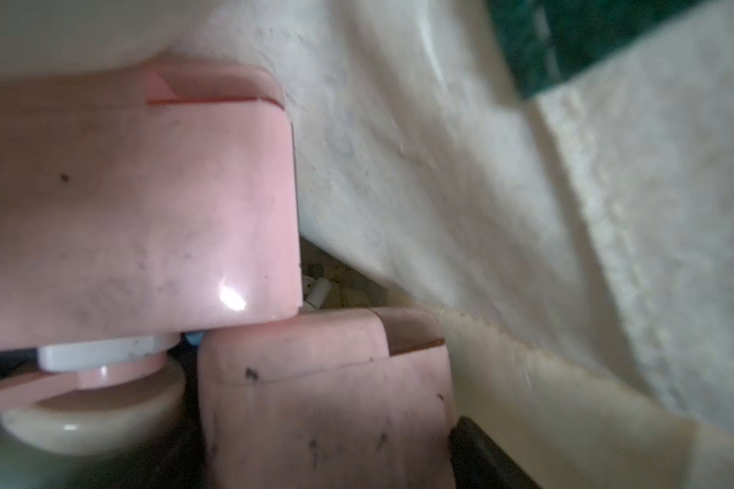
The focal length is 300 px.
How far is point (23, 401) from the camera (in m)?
0.07
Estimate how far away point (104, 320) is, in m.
0.07
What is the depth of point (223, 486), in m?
0.08
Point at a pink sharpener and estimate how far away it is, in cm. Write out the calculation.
Pixel: (325, 424)
Edge pixels: (204, 431), (455, 423)
Apparent span = √((455 - 204)² + (431 - 423)²) = 251 px
Actual span ≈ 7.2 cm
Depth = focal length × actual span / apparent span = 300 × 7.2 / 251 = 8.6 cm
